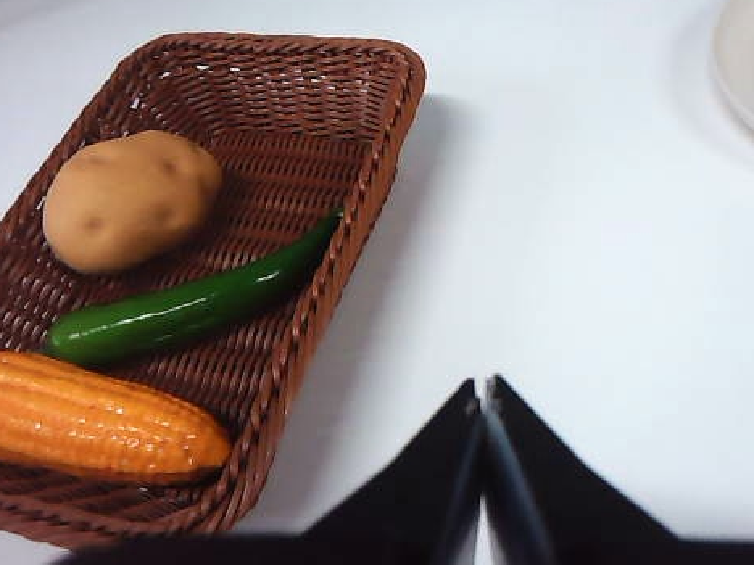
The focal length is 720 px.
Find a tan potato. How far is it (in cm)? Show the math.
Location: (129, 195)
Endpoints: (104, 142), (156, 253)
Size in the image = √((156 − 104)² + (253 − 142)²) = 123 px
True size ≈ 5.9 cm
Distance = focal length × true size ÷ size in the image = 720 × 5.9 ÷ 123 = 34.5 cm
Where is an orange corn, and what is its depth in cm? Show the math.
Location: (33, 411)
Endpoints: (81, 476), (100, 375)
Size in the image = √((100 − 81)² + (476 − 375)²) = 103 px
True size ≈ 4.2 cm
Distance = focal length × true size ÷ size in the image = 720 × 4.2 ÷ 103 = 29.4 cm
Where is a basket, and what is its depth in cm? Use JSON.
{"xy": [305, 118], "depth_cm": 44.3}
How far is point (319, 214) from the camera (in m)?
0.407
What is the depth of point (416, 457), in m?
0.098
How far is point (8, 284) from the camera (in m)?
0.357
